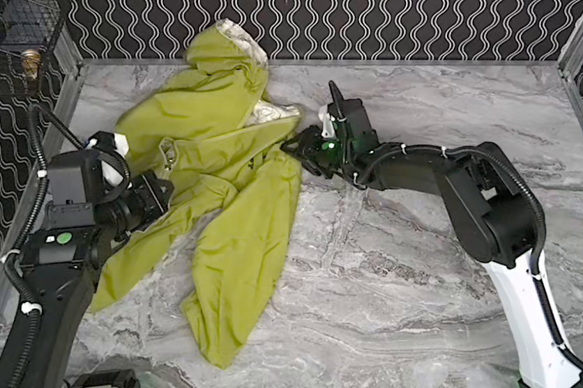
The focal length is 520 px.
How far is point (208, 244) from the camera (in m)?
0.879
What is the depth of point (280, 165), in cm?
101.7
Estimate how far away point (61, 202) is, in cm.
60.9
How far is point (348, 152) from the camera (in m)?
0.872
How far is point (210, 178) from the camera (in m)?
0.983
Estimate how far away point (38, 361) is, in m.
0.537
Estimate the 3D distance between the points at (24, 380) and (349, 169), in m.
0.544
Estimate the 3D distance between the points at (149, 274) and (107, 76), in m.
0.508
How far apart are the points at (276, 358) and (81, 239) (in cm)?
40.9
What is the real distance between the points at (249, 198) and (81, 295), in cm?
43.9
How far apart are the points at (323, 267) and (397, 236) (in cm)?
14.9
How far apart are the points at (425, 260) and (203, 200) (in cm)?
40.9
